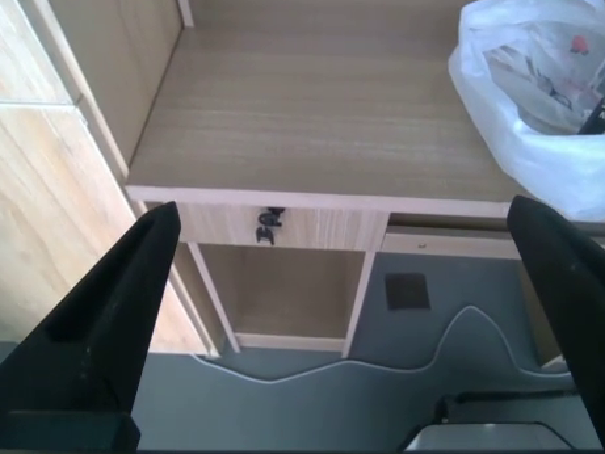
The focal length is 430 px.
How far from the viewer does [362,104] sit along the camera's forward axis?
0.591 meters

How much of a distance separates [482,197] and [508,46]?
274mm

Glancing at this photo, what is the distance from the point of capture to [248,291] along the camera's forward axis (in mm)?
1071

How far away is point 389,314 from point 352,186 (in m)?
0.749

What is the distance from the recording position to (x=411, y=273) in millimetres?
1244

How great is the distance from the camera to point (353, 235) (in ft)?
1.945

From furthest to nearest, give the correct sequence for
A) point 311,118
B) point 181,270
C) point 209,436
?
point 209,436
point 181,270
point 311,118

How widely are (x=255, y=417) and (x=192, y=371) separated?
0.635 feet

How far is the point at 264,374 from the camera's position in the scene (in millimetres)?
1087

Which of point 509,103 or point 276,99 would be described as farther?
point 276,99

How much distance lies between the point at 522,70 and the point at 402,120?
0.684 feet

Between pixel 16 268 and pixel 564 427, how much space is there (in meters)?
1.212

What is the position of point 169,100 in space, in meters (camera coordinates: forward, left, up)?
(0.588, 0.178, 0.169)

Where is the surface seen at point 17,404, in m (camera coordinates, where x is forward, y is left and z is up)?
(0.070, 0.046, -0.029)

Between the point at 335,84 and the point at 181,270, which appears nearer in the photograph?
the point at 335,84

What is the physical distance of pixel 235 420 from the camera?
1030 millimetres

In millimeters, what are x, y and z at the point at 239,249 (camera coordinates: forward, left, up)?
(1039, 150, -56)

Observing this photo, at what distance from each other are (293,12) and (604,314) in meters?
0.737

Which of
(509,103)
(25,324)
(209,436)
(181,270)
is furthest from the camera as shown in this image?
(209,436)

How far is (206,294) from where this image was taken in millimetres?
856

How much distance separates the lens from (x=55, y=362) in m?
0.076

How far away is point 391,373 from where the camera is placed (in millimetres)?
1094

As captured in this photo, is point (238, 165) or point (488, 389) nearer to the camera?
point (238, 165)
